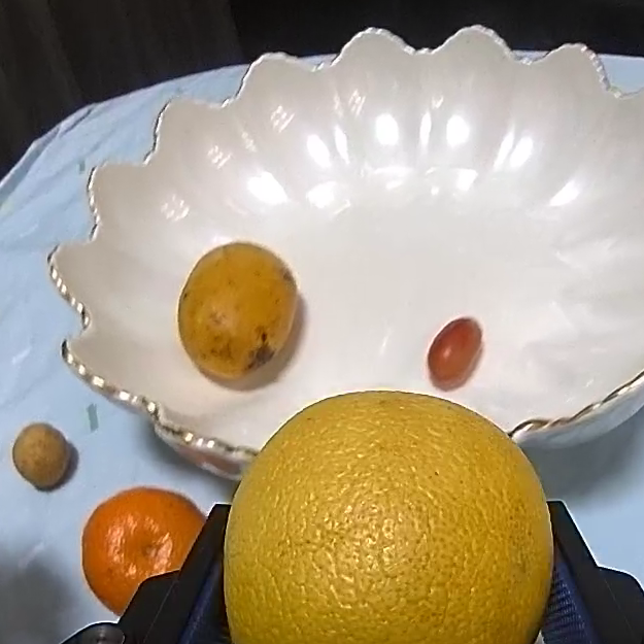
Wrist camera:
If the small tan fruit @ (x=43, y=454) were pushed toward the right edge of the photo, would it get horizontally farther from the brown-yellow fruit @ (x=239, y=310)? No
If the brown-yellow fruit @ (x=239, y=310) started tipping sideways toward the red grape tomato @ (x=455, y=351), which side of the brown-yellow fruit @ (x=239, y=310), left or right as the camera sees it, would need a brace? Right
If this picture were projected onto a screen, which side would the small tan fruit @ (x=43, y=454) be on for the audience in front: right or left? Left
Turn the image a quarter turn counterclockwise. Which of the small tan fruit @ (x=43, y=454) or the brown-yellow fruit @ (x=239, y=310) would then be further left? The brown-yellow fruit
